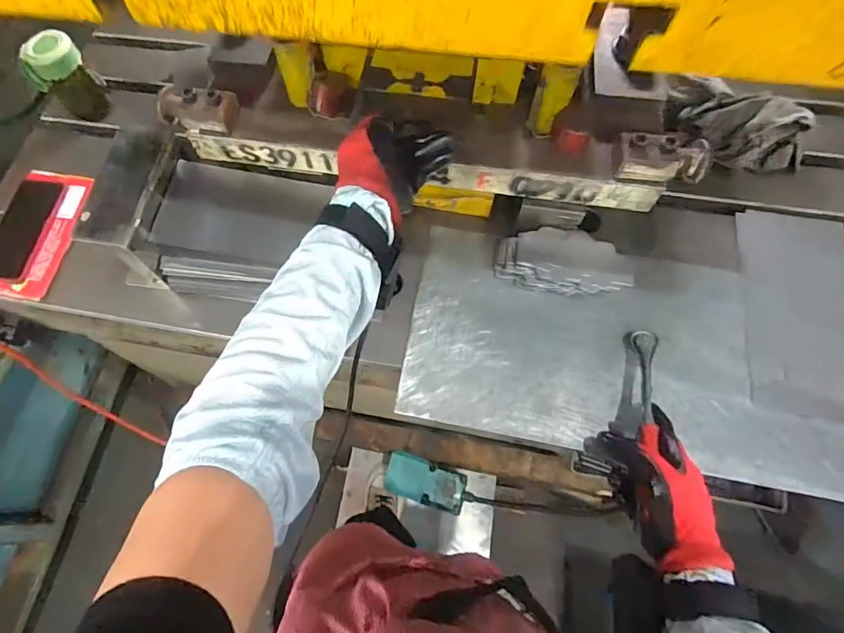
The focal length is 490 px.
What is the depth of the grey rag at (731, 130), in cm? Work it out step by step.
Edges: (668, 90), (813, 128)
Physical span ≈ 20.9 cm
Apparent span = sqrt((813 - 668)^2 + (128 - 90)^2) = 150 px
Distance from the camera = focal length * physical span / apparent span = 490 * 20.9 / 150 = 68.3 cm
